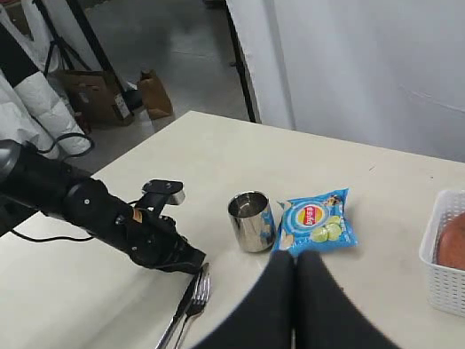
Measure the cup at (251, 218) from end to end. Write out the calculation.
Real size ≈ 9.6 cm
Opposite edges: (245, 193), (260, 250)
Size in the image = √((260 − 245)² + (250 − 193)²) = 59 px
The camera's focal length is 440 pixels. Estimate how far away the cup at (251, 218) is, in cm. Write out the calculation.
Distance = focal length × real size / size in the image = 440 × 9.6 / 59 = 71.6 cm
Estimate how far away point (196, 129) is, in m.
1.10
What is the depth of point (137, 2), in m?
5.30
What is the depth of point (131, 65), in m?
3.77
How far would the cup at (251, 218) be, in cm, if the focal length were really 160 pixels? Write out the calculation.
Distance = focal length × real size / size in the image = 160 × 9.6 / 59 = 26.0 cm
